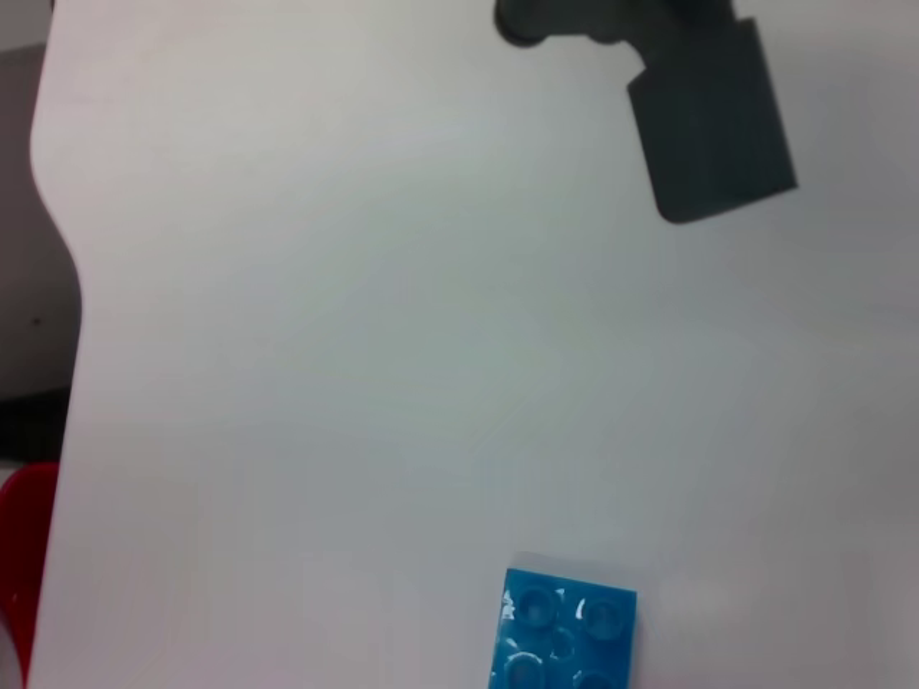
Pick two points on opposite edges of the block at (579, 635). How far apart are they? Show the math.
Physical size: about 3.2 cm
Opposite edges: (497, 627), (634, 641)
Size in pixels = sqrt((634 - 497)^2 + (641 - 627)^2) = 138 px
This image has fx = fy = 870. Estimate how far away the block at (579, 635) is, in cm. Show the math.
Depth = focal length * physical size / size in pixels = 870 * 3.2 / 138 = 20.2 cm
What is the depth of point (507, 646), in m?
0.201
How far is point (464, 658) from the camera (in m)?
0.208
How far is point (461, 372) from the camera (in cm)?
23.2
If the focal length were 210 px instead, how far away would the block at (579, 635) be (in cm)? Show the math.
Depth = focal length * physical size / size in pixels = 210 * 3.2 / 138 = 4.9 cm
